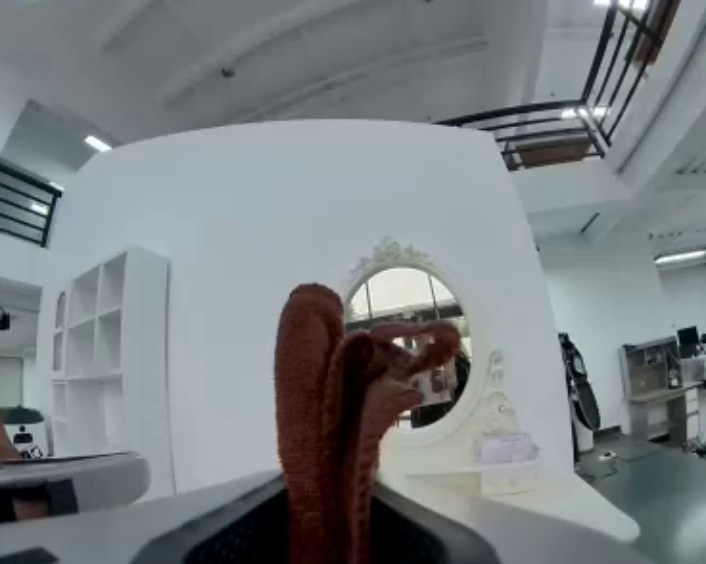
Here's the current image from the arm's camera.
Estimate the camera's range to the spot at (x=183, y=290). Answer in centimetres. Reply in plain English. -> That's 129.4cm.
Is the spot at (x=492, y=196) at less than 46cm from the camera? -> No
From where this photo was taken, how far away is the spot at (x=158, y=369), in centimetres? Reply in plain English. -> 115.2cm, roughly.
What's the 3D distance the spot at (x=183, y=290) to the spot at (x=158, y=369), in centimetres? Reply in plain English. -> About 40.3cm apart.
